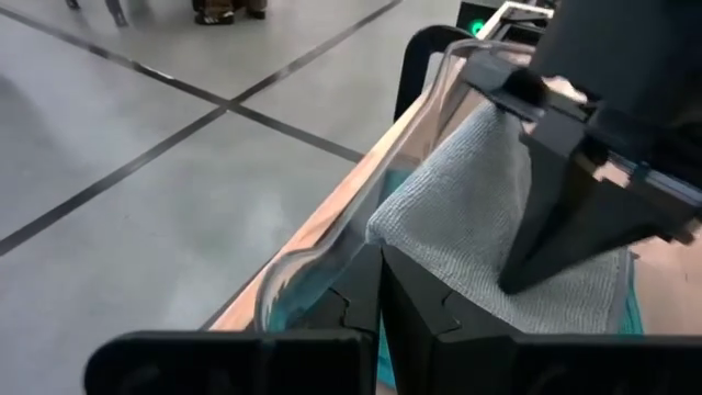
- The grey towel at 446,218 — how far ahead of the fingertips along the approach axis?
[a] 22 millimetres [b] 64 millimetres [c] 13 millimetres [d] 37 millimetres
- b
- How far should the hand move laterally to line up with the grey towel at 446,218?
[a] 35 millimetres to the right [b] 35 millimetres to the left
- a
